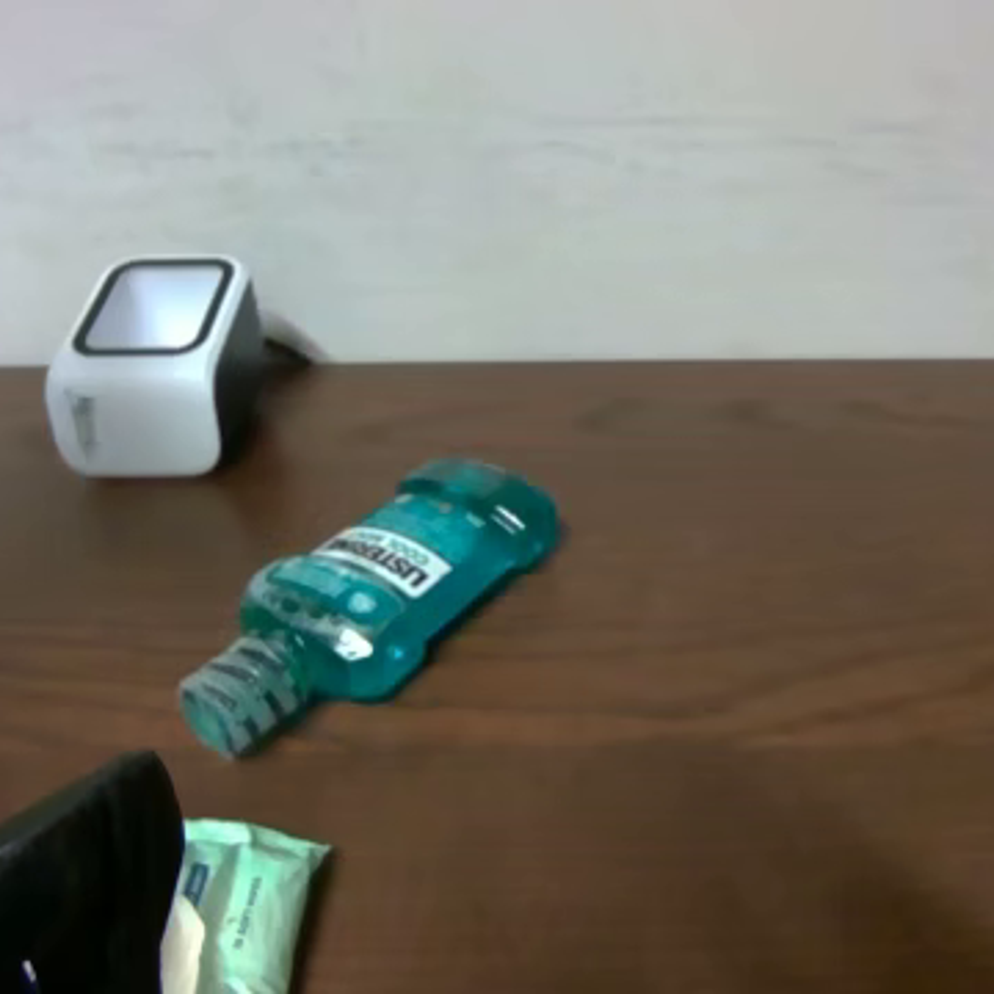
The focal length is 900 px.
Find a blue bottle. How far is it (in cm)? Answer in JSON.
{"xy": [349, 606], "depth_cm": 33.5}
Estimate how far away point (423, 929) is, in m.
0.264
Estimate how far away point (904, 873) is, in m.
0.281
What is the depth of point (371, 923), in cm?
26.4
